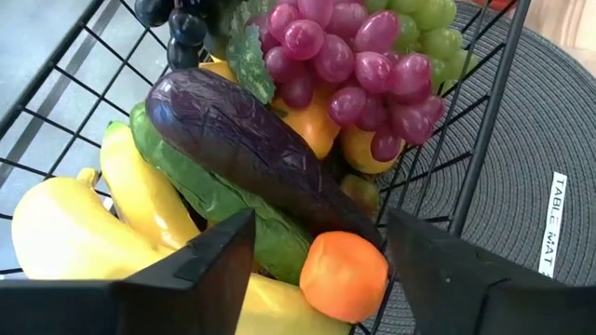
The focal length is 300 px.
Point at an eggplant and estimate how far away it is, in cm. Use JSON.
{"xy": [251, 153], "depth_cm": 13.5}
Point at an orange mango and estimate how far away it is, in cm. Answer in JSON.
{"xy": [345, 277], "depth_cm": 13.3}
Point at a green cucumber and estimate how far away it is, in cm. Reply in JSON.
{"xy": [219, 190], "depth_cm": 15.7}
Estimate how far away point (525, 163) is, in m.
0.233
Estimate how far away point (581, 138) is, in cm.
23.2
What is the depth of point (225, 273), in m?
0.072
